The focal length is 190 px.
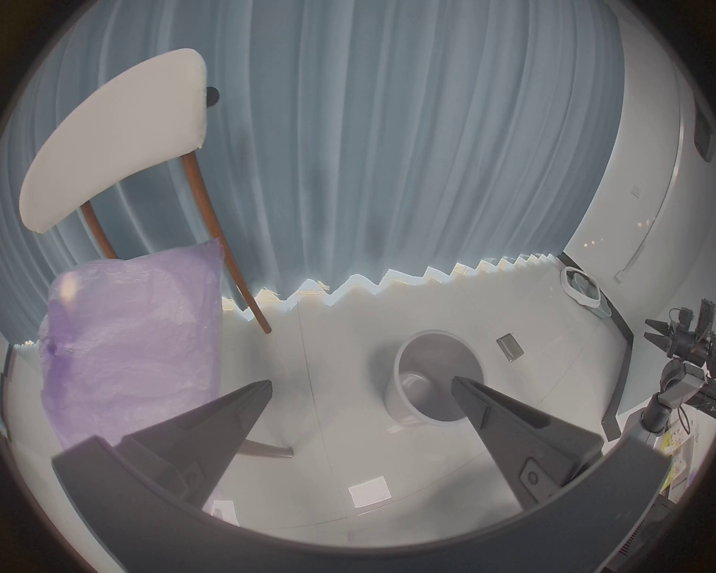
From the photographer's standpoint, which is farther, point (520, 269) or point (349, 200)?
point (520, 269)

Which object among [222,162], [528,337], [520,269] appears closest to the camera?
[222,162]

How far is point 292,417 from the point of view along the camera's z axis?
48.4 centimetres

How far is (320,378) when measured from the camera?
0.580 metres

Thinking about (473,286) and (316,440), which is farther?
(473,286)

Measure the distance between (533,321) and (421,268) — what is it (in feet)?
2.303

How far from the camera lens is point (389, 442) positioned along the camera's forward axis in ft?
1.512

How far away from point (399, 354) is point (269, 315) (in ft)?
1.769

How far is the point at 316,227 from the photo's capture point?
1.995ft

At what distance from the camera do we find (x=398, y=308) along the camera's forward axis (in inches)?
31.83

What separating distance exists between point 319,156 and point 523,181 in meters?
0.912

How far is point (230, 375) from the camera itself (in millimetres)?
532

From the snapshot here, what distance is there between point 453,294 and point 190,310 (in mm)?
980

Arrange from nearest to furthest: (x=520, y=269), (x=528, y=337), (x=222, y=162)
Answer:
(x=222, y=162), (x=528, y=337), (x=520, y=269)

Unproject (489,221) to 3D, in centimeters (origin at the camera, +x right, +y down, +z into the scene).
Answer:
(64.8, -32.8, 81.0)

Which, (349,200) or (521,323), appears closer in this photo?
(349,200)

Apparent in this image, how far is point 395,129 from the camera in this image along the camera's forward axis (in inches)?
17.36

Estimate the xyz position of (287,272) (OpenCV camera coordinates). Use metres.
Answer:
(-0.252, -0.056, 0.665)

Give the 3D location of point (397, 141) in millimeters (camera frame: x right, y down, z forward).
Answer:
(113, -416, 460)

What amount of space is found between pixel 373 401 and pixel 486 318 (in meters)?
0.652

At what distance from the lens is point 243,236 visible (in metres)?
0.543

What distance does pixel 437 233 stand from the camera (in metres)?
0.733

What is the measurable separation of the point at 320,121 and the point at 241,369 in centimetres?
76.3
